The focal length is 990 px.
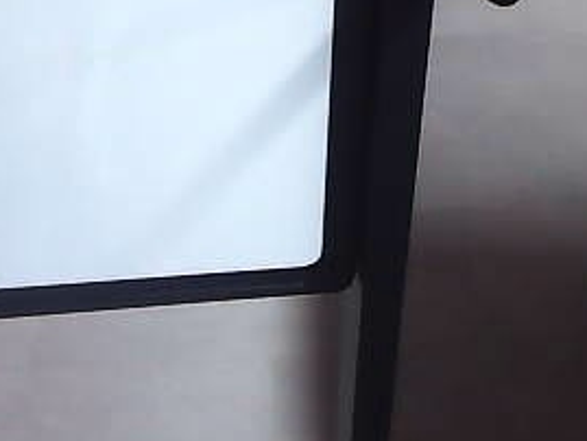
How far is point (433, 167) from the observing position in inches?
66.51

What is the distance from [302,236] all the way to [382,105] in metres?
0.084

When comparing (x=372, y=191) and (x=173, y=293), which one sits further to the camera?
(x=173, y=293)

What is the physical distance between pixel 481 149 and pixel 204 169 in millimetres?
1358

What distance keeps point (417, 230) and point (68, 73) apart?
3.922 feet

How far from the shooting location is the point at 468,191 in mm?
1638

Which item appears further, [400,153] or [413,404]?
[413,404]

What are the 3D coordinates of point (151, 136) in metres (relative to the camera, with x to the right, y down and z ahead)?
(-0.059, -0.035, 0.417)

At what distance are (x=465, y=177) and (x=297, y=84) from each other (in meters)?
1.289

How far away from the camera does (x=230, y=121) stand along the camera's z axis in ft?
1.368

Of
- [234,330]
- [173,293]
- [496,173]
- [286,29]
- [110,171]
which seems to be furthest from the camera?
[496,173]

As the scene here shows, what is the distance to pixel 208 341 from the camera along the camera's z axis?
1374mm

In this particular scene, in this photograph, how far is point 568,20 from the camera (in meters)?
2.150

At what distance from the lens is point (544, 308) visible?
1.411m

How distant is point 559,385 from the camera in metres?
1.299

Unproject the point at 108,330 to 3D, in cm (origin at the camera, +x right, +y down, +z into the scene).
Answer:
(-24.7, 14.5, 139.4)

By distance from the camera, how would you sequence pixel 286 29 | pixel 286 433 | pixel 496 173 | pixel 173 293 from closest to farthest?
pixel 286 29
pixel 173 293
pixel 286 433
pixel 496 173

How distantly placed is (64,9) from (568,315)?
3.758ft

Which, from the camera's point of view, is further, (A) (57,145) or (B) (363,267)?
(B) (363,267)

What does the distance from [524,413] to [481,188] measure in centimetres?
47.4

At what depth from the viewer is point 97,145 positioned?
415mm

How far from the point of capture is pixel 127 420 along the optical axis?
1273 mm

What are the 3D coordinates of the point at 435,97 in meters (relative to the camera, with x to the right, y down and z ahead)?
(0.271, -0.234, 1.877)
